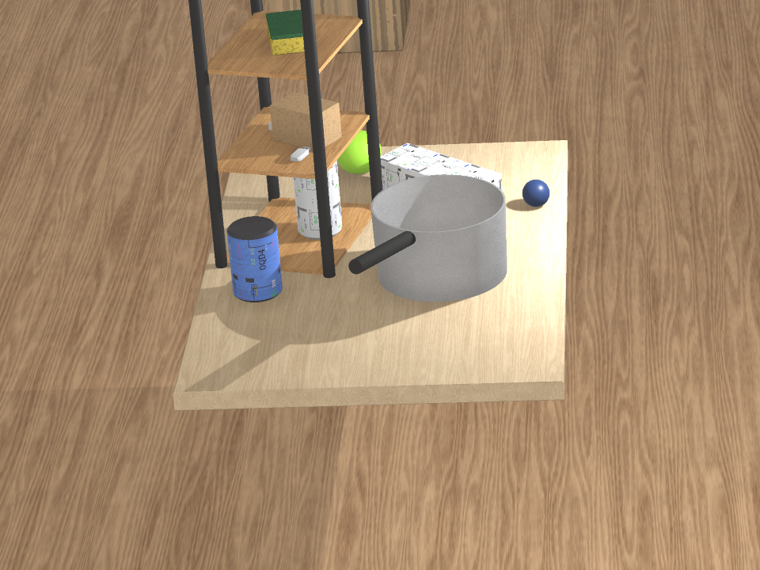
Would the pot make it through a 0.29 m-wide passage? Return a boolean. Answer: True
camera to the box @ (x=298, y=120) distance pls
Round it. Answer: 4.5 m
